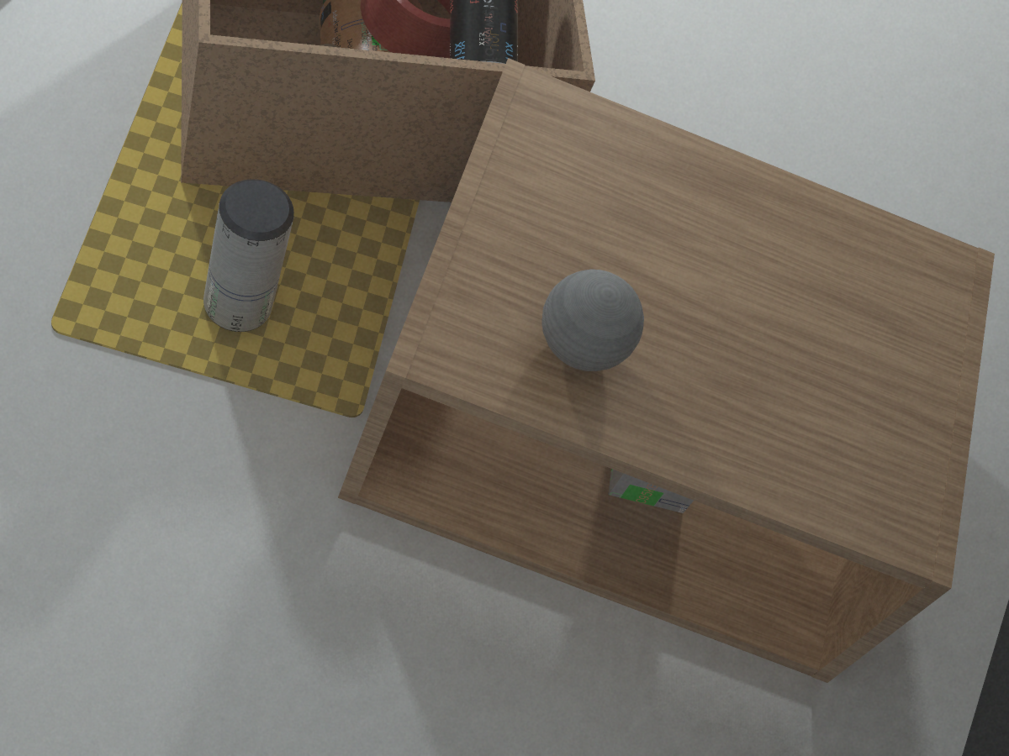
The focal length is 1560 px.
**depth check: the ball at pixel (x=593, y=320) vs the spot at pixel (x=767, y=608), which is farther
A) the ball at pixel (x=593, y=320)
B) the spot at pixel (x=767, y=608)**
B

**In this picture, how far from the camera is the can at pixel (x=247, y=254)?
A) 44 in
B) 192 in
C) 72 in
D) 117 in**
A

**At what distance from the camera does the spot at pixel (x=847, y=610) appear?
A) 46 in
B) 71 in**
A

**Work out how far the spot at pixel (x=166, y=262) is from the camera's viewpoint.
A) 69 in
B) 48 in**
B

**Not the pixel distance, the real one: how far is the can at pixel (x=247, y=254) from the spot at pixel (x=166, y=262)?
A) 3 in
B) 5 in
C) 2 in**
B

